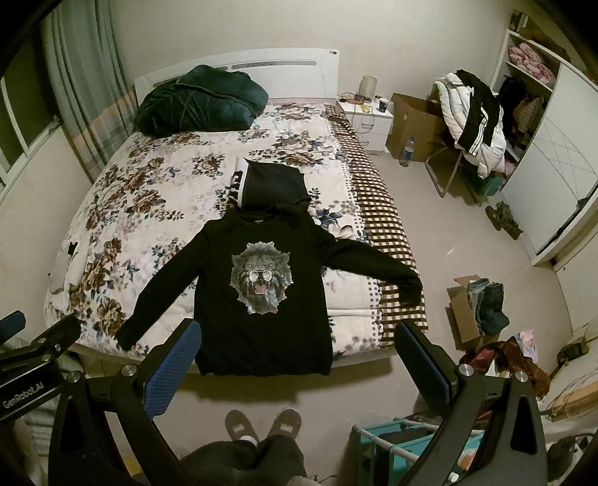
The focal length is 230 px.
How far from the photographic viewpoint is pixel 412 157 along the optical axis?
72.85 inches

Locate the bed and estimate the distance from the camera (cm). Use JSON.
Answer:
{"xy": [123, 209], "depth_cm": 86.4}

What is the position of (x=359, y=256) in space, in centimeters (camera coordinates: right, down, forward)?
(20.3, 1.0, 73.7)

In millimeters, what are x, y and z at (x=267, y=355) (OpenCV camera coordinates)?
(-85, 287, 601)

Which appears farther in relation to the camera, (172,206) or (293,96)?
(293,96)

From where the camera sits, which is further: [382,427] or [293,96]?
[293,96]

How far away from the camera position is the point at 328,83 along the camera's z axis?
4.996ft

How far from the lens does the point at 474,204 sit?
166.4 centimetres

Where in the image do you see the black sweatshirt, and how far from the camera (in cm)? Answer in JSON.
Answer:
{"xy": [262, 299], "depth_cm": 67.8}

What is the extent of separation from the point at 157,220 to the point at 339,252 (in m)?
0.75

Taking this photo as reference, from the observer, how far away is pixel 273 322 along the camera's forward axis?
64.6cm

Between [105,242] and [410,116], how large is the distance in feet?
7.26

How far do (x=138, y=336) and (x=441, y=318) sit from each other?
57.66 inches

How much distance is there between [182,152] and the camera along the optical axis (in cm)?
110.2

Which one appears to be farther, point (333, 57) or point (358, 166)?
point (333, 57)

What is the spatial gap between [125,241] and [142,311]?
35.1 centimetres

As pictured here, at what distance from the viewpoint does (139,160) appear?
107.4 centimetres

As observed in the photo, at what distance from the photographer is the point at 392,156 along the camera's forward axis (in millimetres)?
1935

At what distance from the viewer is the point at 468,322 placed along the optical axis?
37.02 inches
